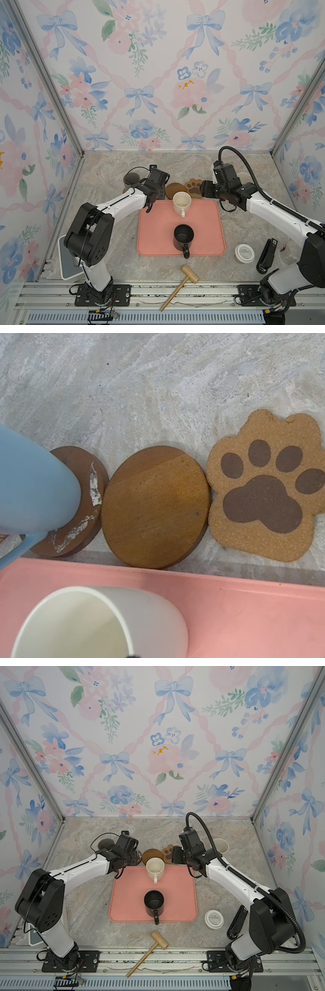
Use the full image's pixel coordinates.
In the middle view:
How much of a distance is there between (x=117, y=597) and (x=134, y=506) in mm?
122

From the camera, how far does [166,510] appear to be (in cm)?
28.1

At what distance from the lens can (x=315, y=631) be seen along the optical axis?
0.671 ft

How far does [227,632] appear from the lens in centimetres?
23.7

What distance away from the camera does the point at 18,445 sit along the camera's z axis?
10.54 inches

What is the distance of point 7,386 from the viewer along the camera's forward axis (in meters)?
0.447

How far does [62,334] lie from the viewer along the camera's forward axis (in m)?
0.423

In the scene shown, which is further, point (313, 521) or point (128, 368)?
point (128, 368)

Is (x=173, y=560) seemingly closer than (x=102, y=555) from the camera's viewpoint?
Yes

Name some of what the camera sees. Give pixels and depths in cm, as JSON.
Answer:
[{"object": "paw coaster", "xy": [272, 487], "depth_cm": 24.3}, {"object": "bare wooden round coaster", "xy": [156, 506], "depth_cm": 28.7}, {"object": "dark wooden coaster", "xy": [83, 510], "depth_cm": 32.4}]

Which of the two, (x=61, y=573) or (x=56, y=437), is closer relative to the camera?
(x=61, y=573)

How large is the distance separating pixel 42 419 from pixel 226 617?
302mm

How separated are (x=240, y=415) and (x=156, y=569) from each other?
15.2cm

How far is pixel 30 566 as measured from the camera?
1.142 ft

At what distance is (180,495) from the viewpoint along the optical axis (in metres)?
0.277

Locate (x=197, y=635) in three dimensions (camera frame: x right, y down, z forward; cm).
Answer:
(3.0, 10.8, 24.9)

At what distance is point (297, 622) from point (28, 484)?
231 millimetres

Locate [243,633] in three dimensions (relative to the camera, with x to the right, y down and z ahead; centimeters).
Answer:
(6.4, 10.2, 23.1)
